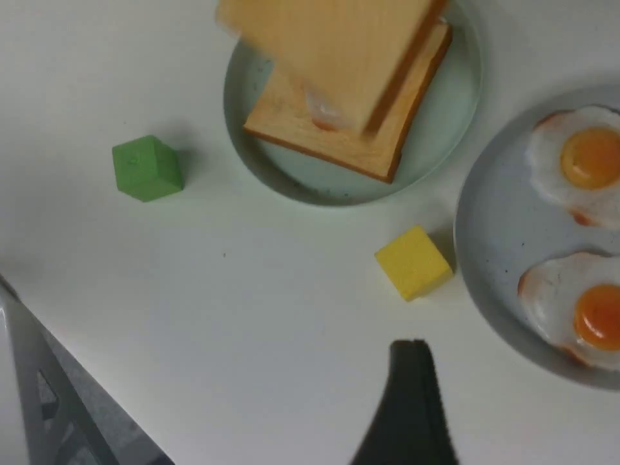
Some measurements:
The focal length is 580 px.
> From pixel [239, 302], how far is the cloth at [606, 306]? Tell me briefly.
I can't see the cloth here.
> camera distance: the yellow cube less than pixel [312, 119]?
yes
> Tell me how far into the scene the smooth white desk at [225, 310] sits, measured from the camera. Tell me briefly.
The camera is separated from the smooth white desk at [225, 310] by 42.9 cm.
